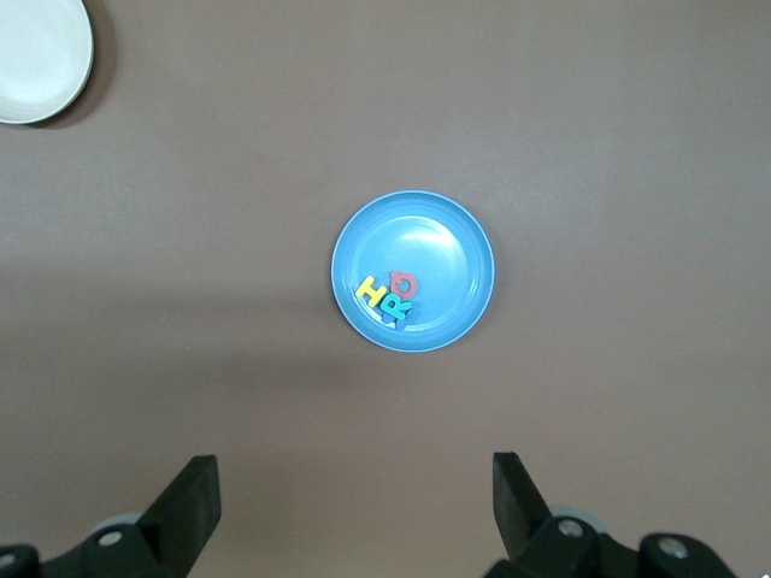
**Question:** Tell me the distance from the camera to the blue plate at 427,241.
**Answer:** 57.9 centimeters

**Question:** Could you work out the distance between the cream plate at 37,54 and the blue plate at 427,241?
**Answer:** 53.3 centimeters

**Question:** Does a 34 centimeters opening suffice to grasp the blue plate at 427,241 across its width? (Y/N)
**Answer:** Y

